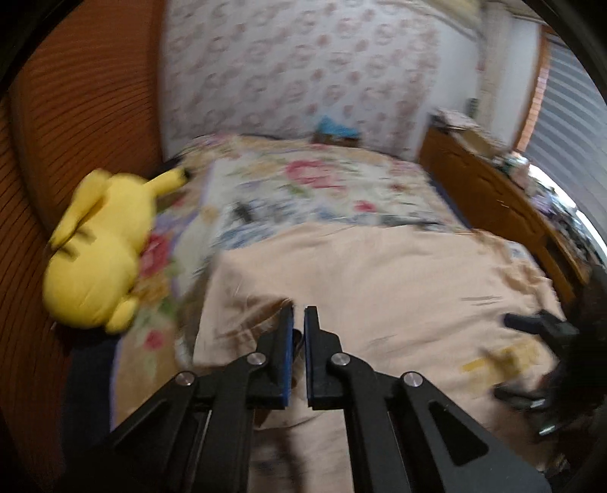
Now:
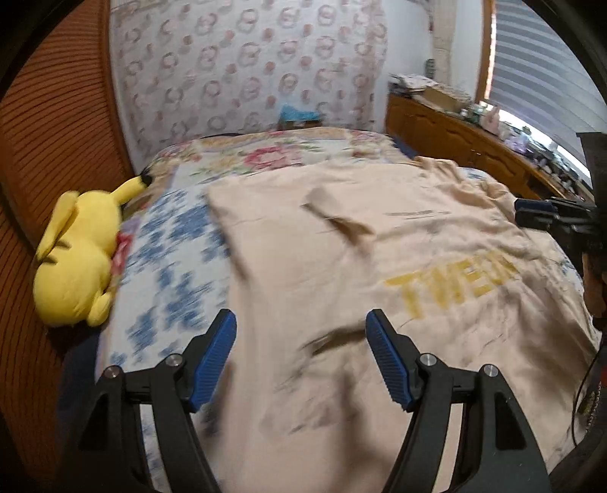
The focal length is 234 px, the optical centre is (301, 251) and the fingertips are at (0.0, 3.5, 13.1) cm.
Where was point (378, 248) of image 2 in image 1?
[452, 335]
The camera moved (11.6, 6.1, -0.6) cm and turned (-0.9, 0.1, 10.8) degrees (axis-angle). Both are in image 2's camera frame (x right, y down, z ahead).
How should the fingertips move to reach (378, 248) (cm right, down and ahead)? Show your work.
Match in image 1: (452, 335)
Lens distortion: too large to triangulate
Depth by eye ≈ 22.0 cm
Right of the camera ≈ 7.6 cm
Down from the camera ≈ -0.4 cm
From the fingertips = (right, down, depth) − fingertips = (7.6, -0.4, 22.0) − (0.0, 3.5, 13.1) = (7.6, -3.9, 8.9) cm
Is that point where the fingertips would close? no
